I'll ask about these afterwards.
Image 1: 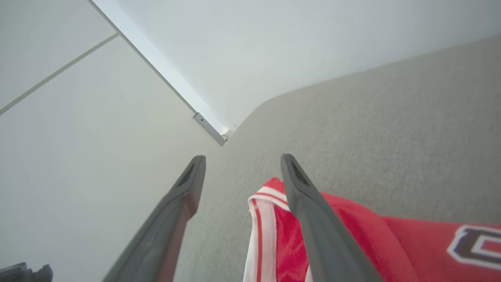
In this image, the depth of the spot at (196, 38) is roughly 73 cm.
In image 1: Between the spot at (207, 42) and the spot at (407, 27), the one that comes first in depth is the spot at (407, 27).
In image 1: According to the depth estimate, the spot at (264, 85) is 72 cm from the camera.
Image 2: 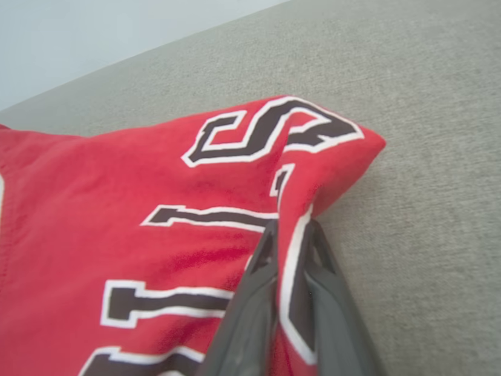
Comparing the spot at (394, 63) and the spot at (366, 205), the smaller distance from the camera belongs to the spot at (366, 205).
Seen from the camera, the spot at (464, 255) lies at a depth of 9 cm.
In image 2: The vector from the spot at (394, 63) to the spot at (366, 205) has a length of 10 cm.
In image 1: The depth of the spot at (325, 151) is 24 cm.
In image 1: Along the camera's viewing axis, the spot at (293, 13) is 48 cm out.
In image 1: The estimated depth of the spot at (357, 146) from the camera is 21 cm.
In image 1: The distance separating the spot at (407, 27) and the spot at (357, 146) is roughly 36 cm.
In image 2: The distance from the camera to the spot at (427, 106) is 14 cm.
